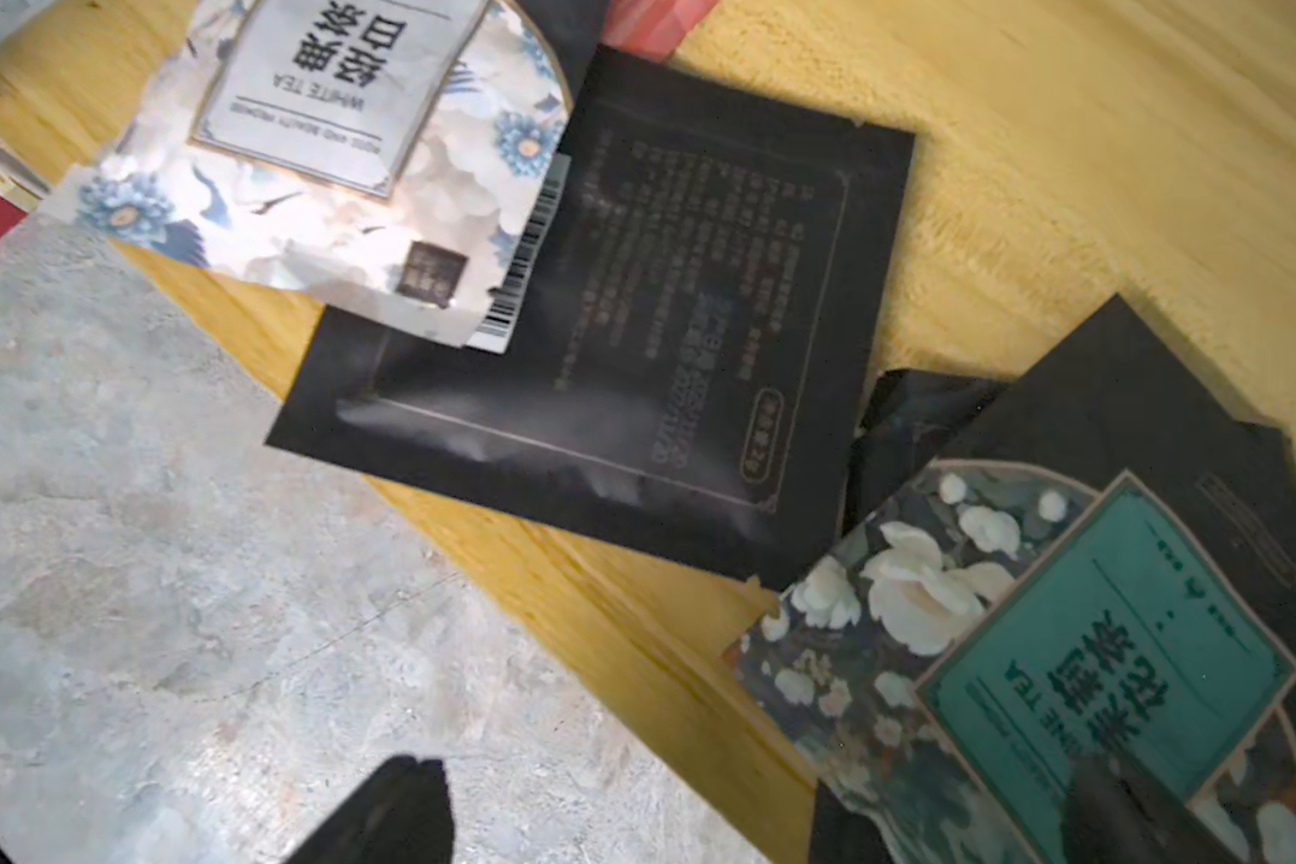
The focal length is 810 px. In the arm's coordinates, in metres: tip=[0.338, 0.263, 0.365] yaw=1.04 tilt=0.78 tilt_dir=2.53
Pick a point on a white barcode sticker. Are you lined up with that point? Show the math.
White barcode sticker: pixel (492, 336)
Going straight down, the gripper lands at: (731, 756)
Gap right in the picture ≈ -0.041 m
Gap up in the picture ≈ 0.060 m
Picture right, in the arm's axes = (cos(yaw), sin(yaw)) = (cos(1.04), sin(1.04)) = (0.506, 0.862)
Picture up, in the arm's axes = (-sin(yaw), cos(yaw)) = (-0.862, 0.506)
Move = gap right · picture right + gap up · picture up = -0.041 · (0.506, 0.862) + 0.060 · (-0.862, 0.506) = (-0.072, -0.005) m
Target = tip + move = (0.338, 0.263) + (-0.072, -0.005) = (0.266, 0.258) m
Distance to move = √((-0.072)² + (-0.005)²) = 0.072 m
Lined up (within 0.02 m)? 0.072 ≥ 0.02, so no
